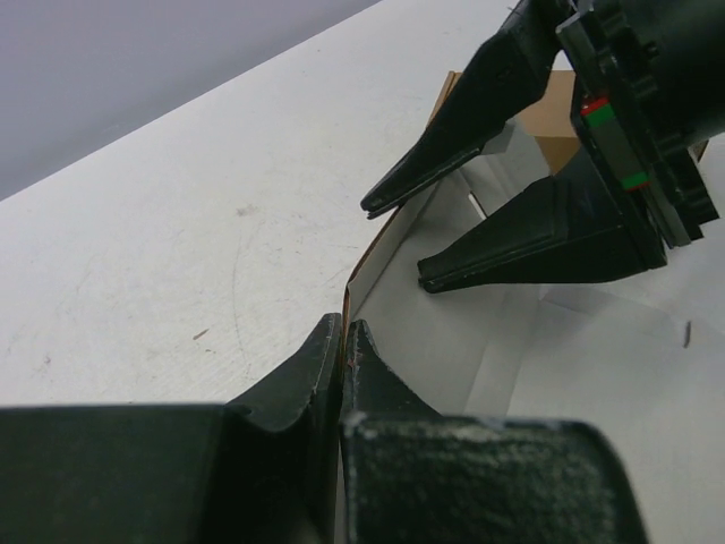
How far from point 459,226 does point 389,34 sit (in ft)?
1.567

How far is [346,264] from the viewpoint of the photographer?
336 millimetres

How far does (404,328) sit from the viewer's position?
0.172 meters

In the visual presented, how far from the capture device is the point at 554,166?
31.8cm

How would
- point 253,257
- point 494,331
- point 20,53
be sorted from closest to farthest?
point 494,331
point 253,257
point 20,53

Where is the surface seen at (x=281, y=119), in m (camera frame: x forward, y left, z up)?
(0.494, 0.087, 0.175)

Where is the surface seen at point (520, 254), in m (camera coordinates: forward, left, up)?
(0.156, -0.056, 0.008)

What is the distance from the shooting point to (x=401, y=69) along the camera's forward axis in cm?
51.3

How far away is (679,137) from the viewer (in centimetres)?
12.6

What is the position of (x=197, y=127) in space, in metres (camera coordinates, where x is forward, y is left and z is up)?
(0.523, 0.192, 0.177)

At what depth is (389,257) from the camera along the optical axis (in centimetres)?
17.2

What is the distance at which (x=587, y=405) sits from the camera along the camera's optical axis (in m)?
0.237

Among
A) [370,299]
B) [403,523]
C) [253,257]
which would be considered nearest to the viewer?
[403,523]

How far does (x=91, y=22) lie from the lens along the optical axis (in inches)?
19.17

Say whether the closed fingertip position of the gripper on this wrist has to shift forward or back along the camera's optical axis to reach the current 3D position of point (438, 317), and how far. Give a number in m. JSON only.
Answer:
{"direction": "forward", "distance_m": 0.039}

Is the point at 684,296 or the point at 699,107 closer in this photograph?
the point at 699,107

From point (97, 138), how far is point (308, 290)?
416mm

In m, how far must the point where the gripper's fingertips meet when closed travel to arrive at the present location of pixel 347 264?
0.189

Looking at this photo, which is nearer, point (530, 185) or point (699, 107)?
point (699, 107)

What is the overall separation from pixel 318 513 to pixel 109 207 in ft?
1.525

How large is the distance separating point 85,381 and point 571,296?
338mm

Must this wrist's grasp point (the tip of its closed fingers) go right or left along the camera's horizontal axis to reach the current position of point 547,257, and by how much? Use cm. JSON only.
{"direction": "right", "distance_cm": 7.0}

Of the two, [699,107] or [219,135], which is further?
[219,135]

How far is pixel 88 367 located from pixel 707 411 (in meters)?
0.387

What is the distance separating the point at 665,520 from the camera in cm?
19.8

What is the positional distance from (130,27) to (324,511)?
0.604 meters

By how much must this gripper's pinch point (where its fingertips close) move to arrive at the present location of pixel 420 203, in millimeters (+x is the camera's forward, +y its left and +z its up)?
(39, -31, 48)
